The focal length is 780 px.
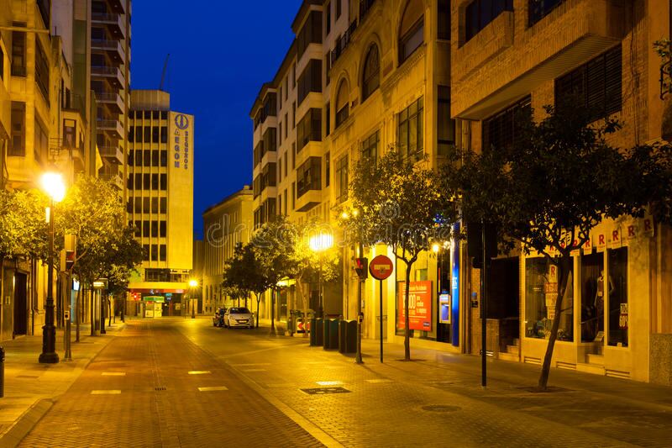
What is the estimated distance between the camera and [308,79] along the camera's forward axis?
5084cm

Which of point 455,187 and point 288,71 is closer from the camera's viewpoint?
point 455,187

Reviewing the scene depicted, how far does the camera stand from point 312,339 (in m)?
29.3

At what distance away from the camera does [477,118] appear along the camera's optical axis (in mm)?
25062

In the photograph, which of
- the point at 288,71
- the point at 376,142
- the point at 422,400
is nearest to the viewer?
the point at 422,400

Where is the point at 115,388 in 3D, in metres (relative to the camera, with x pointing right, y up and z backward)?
(-4.56, -3.41, -16.16)

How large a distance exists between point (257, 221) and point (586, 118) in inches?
2405

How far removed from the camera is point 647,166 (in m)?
13.9

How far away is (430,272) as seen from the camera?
28688 millimetres

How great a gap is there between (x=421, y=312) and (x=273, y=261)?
39.8 ft

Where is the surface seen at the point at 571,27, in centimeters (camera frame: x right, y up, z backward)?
(547, 457, -1814)

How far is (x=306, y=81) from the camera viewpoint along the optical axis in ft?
170

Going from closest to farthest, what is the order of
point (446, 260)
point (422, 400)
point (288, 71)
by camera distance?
point (422, 400), point (446, 260), point (288, 71)

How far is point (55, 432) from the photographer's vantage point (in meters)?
10.7

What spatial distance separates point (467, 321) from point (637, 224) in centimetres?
900

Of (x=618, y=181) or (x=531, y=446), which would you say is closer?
(x=531, y=446)

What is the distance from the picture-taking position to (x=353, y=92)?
128ft

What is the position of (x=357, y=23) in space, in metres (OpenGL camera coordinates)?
(1.09, 10.15, -39.66)

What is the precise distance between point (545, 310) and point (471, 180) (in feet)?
23.3

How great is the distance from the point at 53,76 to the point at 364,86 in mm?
16597

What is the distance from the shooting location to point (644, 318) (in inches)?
645

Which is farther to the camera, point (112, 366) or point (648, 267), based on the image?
point (112, 366)

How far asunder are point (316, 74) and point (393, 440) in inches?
1655
